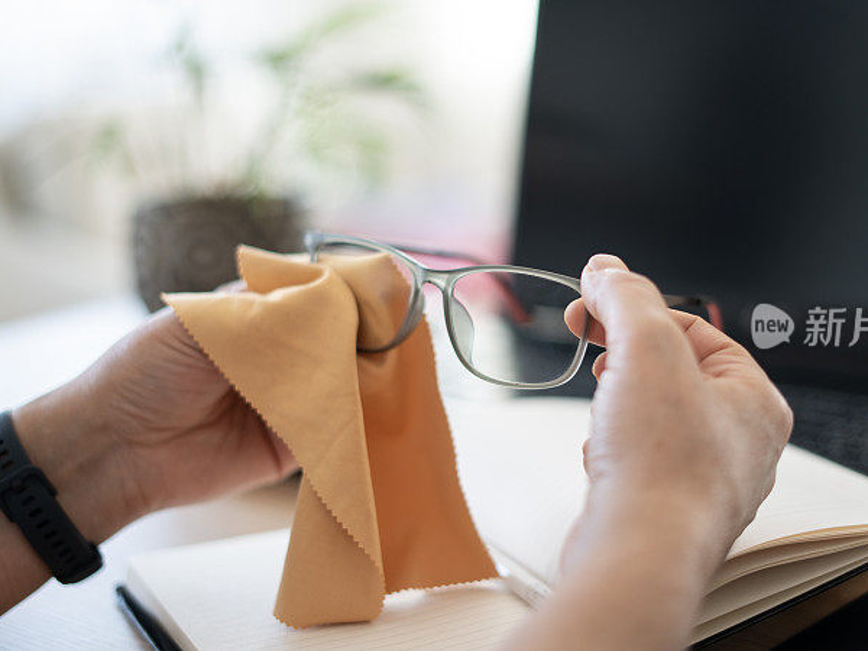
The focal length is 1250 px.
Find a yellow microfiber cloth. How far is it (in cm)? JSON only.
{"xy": [345, 430], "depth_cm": 39.4}
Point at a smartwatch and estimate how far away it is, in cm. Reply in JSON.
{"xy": [32, 502], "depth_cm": 43.1}
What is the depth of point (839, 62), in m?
0.570
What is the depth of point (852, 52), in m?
0.564
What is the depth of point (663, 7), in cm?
61.5
